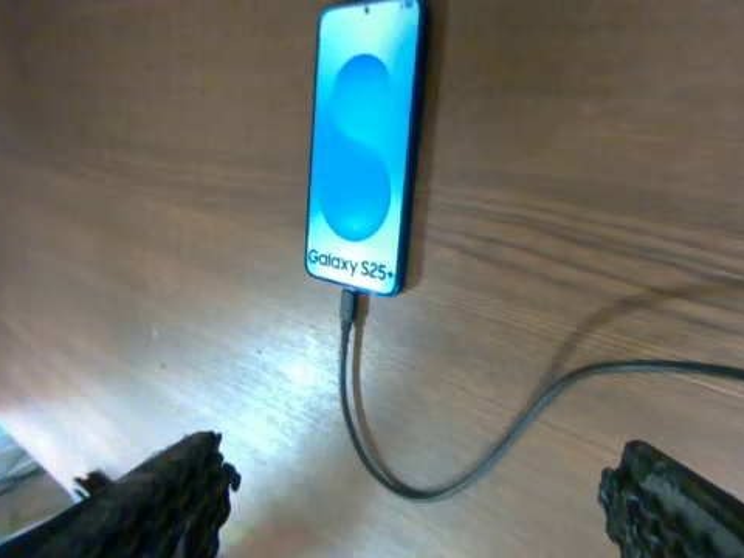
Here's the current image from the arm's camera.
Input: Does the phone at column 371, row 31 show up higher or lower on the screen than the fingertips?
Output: higher
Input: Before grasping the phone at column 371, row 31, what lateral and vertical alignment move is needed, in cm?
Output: left by 3.0 / up by 8.0
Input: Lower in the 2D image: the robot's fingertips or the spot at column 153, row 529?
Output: the spot at column 153, row 529
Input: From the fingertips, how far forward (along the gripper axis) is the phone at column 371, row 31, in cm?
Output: 23.1
